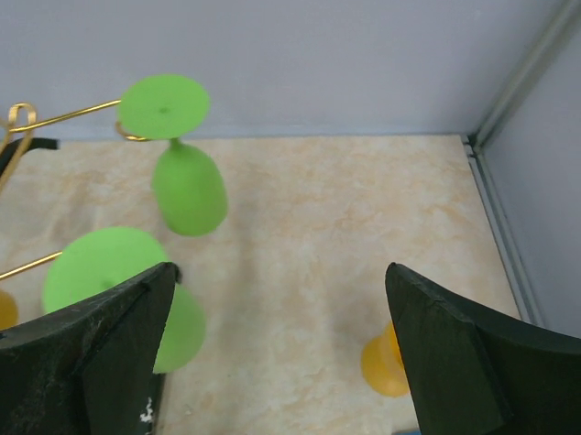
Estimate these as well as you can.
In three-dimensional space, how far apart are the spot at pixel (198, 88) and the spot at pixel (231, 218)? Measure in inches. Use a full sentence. The Euclidean distance from the spot at pixel (198, 88) to the spot at pixel (231, 218) measures 11.0 inches.
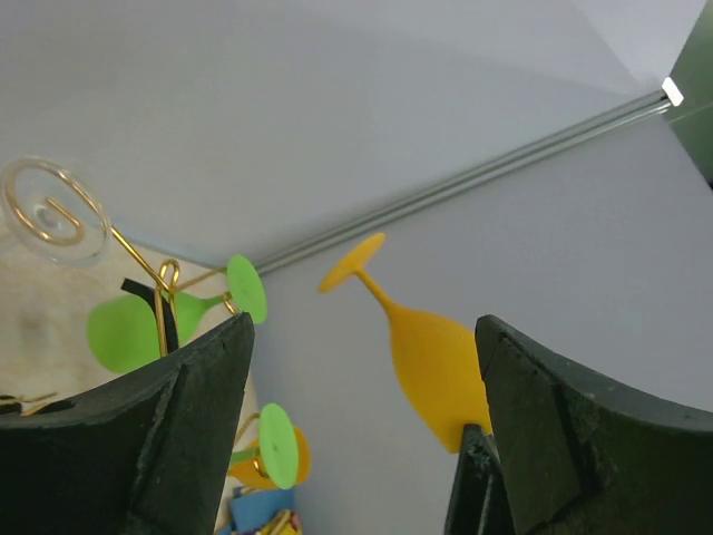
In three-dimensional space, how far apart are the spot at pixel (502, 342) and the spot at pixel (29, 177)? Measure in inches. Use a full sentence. The Euclidean distance from the spot at pixel (502, 342) to the spot at pixel (29, 177) measures 10.9 inches.
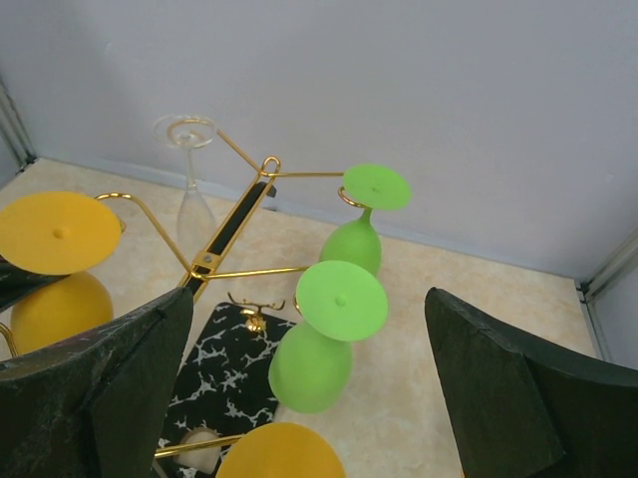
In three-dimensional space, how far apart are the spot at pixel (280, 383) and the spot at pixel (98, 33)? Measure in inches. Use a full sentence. The Euclidean distance from the spot at pixel (280, 383) to the spot at pixel (98, 33) measures 24.7 inches.
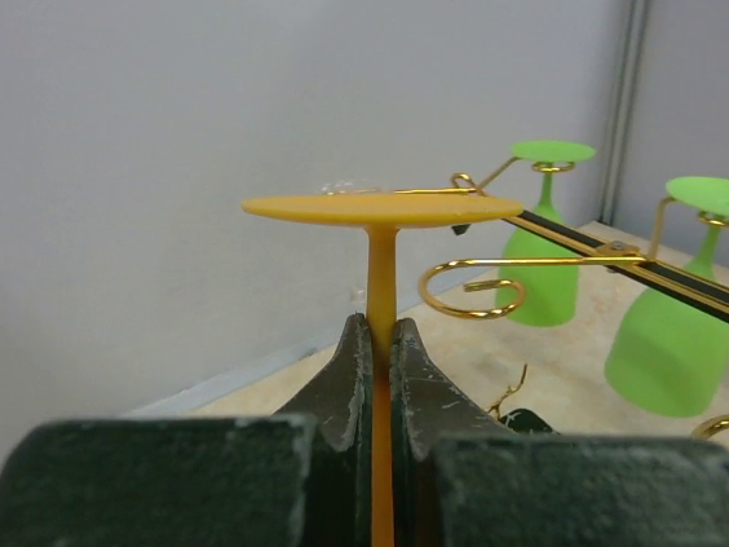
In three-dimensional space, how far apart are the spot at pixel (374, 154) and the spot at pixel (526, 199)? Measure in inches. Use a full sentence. The Euclidean distance from the spot at pixel (374, 154) to the spot at pixel (526, 199) measures 12.8 inches.
